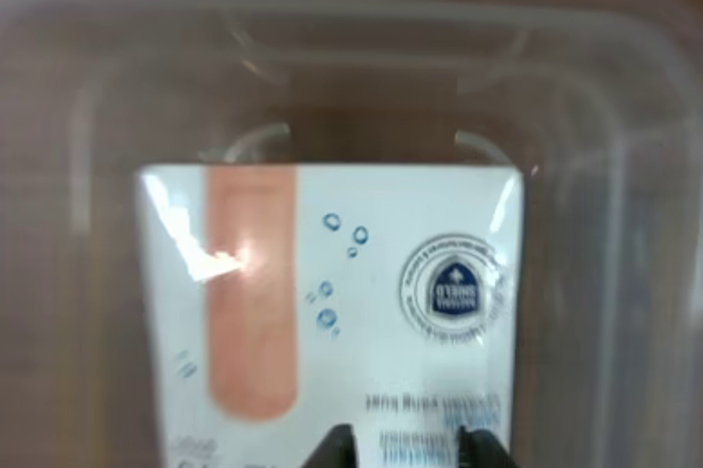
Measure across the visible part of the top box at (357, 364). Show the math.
True span: about 7.5 cm
Edge pixels: (154, 364), (512, 364)
Apparent span = 512 - 154 = 358 px
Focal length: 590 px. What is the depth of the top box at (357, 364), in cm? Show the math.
Depth = focal length * true span / apparent span = 590 * 7.5 / 358 = 12.4 cm
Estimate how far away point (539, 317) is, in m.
0.205
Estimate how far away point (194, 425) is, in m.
0.123
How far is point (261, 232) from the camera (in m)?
0.119
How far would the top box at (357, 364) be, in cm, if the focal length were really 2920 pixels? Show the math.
Depth = focal length * true span / apparent span = 2920 * 7.5 / 358 = 61.2 cm
